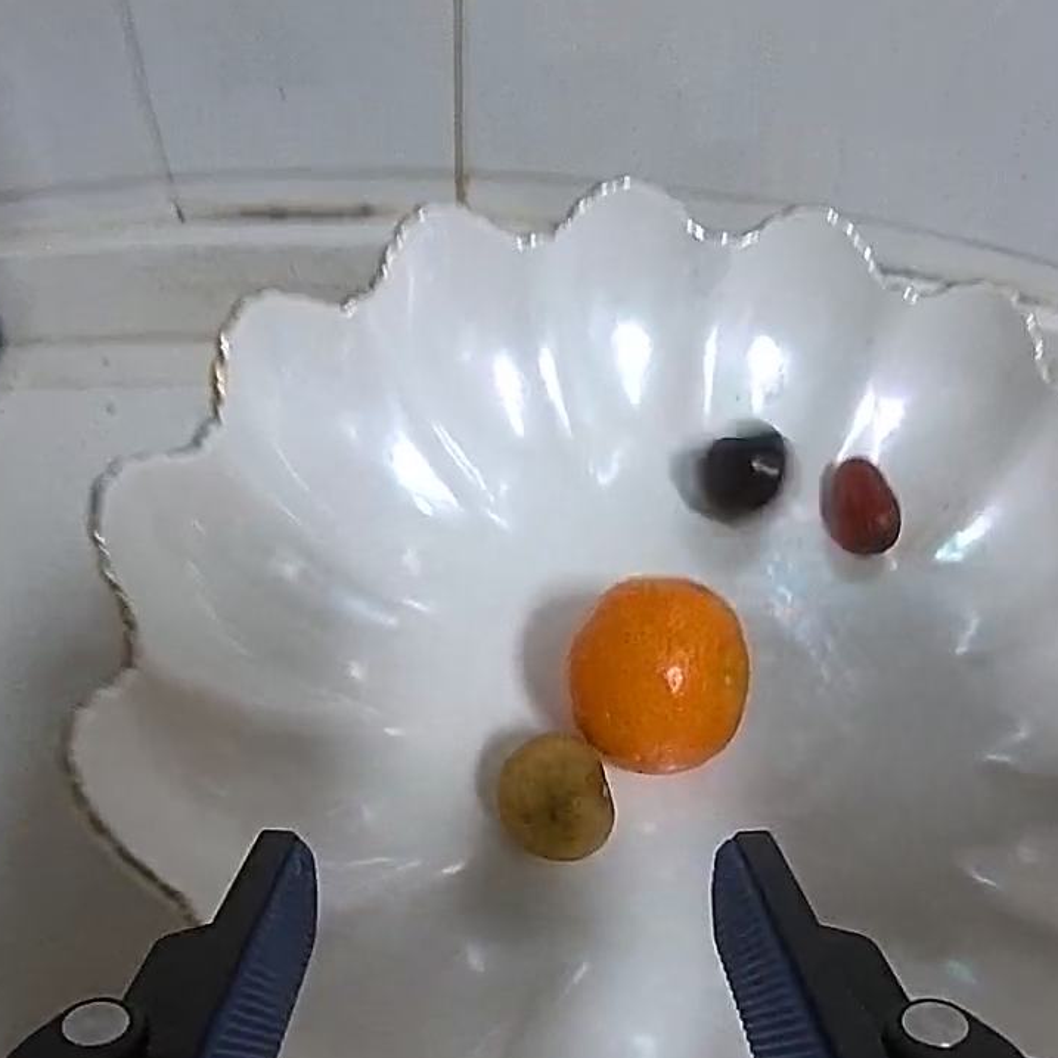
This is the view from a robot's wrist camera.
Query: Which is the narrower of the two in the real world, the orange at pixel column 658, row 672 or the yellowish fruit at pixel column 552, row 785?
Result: the yellowish fruit
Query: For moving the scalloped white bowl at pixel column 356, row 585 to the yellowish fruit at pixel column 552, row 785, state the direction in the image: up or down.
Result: down
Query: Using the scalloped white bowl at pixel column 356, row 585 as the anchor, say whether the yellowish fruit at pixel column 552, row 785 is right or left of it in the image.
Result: right
